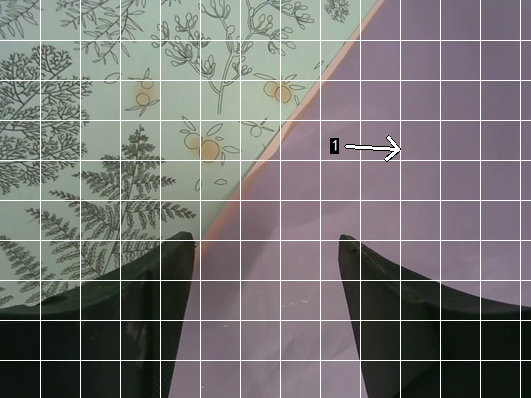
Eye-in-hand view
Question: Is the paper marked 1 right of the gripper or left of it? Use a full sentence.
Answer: Measured against the claw, the paper marked 1 lies right.

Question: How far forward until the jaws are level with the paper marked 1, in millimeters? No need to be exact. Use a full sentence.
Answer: Depth-wise, along the approach, the paper marked 1 lies in front of the fingers by 85 millimetres.

